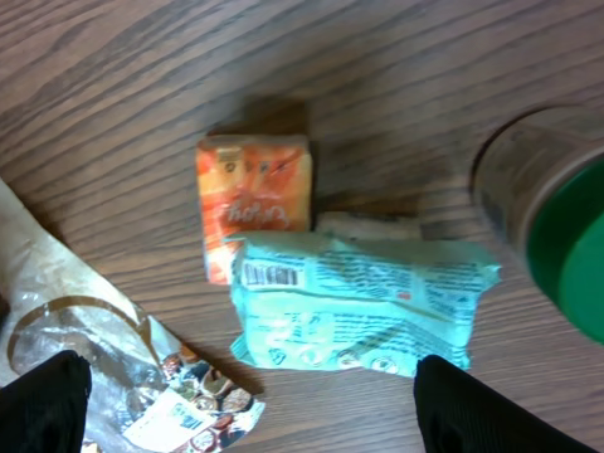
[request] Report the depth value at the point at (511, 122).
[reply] 19.9 cm
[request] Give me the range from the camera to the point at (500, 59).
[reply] 18.7 cm
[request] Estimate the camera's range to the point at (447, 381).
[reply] 8.3 cm
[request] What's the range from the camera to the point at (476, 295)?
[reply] 17.1 cm
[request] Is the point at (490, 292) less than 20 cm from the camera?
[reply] no
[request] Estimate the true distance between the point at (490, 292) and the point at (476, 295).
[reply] 7.8 cm
